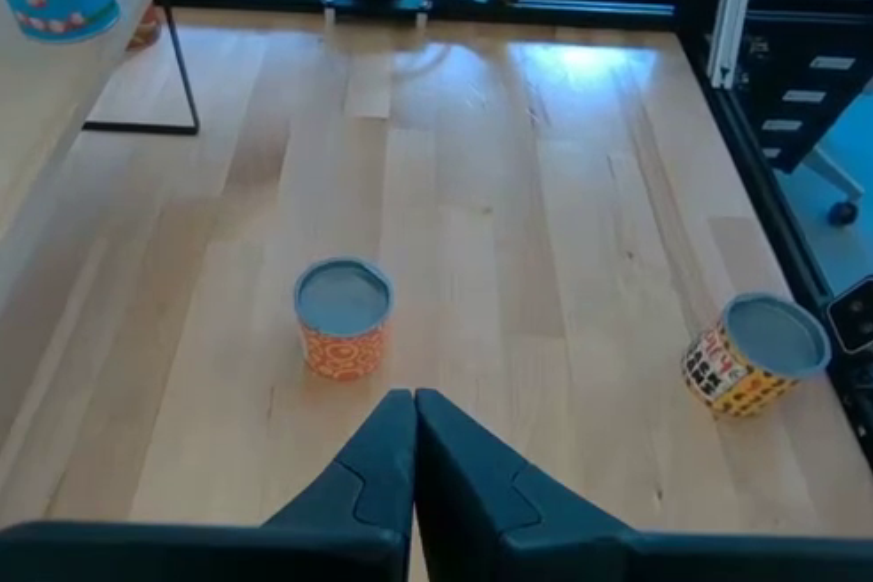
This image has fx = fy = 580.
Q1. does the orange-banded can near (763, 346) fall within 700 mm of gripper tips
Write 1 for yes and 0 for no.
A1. 1

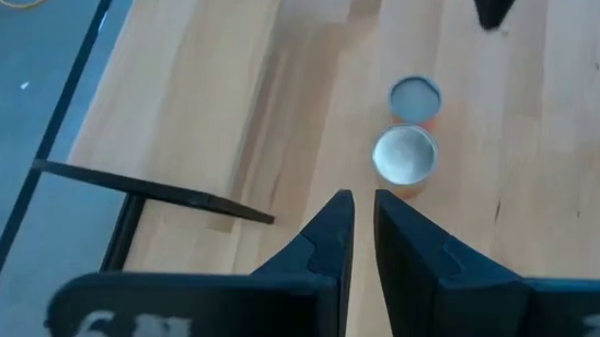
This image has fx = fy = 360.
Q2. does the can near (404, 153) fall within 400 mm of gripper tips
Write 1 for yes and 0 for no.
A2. 1

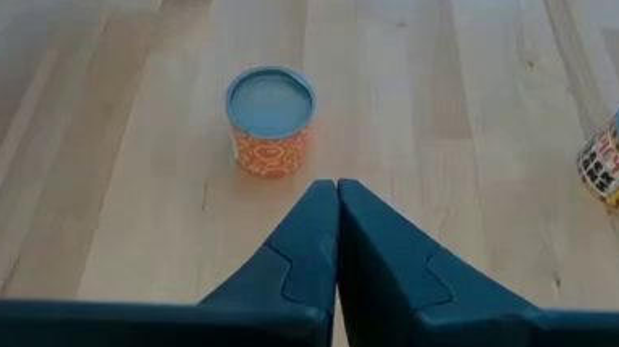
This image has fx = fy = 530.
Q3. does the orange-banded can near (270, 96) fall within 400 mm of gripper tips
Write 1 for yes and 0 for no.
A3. 1

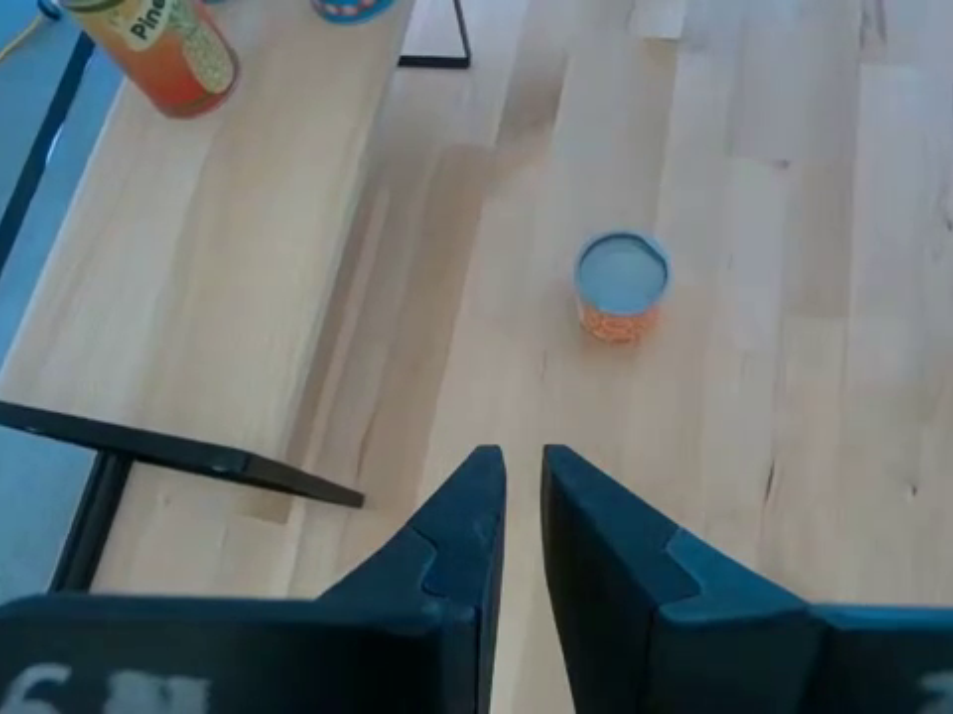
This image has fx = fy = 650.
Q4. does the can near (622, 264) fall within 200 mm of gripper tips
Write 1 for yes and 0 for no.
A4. 0

